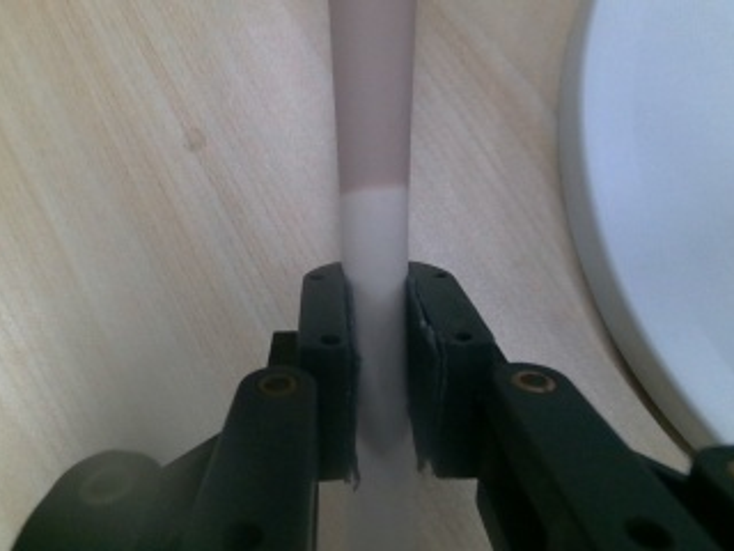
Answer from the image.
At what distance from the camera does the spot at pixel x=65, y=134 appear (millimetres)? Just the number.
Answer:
124
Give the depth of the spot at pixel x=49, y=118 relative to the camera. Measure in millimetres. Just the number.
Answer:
124
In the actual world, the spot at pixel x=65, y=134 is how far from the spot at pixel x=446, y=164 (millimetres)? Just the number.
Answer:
98
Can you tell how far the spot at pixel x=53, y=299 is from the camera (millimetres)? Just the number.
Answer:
118
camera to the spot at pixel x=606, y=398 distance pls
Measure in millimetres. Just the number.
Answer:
118
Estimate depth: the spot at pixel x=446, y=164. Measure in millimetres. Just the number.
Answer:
124
